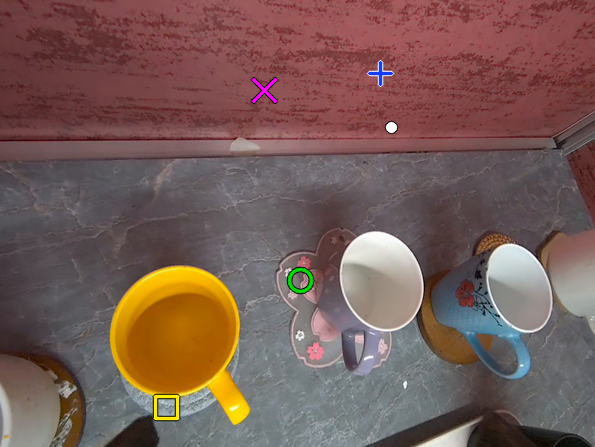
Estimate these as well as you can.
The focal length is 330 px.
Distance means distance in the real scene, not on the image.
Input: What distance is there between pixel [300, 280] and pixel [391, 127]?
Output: It comes to 26 cm.
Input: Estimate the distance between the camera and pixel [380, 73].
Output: 37 cm or so.
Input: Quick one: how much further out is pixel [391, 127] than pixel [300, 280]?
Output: By about 11 cm.
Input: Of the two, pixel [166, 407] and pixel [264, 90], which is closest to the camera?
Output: Pixel [166, 407], I think.
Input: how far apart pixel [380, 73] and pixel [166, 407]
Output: Around 38 cm.
